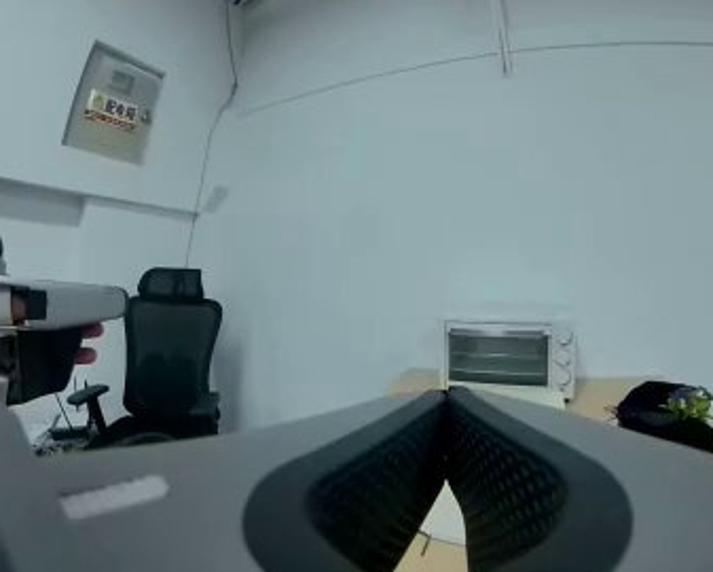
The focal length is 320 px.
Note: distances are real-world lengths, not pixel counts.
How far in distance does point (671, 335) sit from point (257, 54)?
8.965 ft

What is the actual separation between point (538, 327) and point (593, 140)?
2.534 ft

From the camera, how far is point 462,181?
1.191 metres

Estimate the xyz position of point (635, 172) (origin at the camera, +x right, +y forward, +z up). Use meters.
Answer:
(1.007, 0.828, 0.400)

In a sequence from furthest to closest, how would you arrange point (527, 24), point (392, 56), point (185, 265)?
1. point (185, 265)
2. point (392, 56)
3. point (527, 24)

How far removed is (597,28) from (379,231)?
4.427 feet

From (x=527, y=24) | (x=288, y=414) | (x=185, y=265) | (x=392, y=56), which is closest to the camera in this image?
(x=527, y=24)

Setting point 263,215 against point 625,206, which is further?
point 263,215

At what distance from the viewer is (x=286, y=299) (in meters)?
1.689

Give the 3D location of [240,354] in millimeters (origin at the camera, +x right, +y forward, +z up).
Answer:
(-674, 1900, -397)

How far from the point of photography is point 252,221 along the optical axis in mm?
1817

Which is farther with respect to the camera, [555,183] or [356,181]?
[356,181]

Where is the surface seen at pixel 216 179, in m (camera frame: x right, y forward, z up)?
(-0.877, 1.917, 0.621)

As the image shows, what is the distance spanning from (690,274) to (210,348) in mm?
2078

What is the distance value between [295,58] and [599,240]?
1.908 meters

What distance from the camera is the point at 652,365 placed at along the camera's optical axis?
84.2 centimetres

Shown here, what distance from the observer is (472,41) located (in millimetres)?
1132

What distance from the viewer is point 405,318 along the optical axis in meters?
1.350

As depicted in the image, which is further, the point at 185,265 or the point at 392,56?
the point at 185,265

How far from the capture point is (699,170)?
68.6cm

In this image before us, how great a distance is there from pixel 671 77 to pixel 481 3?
963mm

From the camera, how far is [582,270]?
966mm

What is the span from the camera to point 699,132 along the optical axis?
2.178 ft
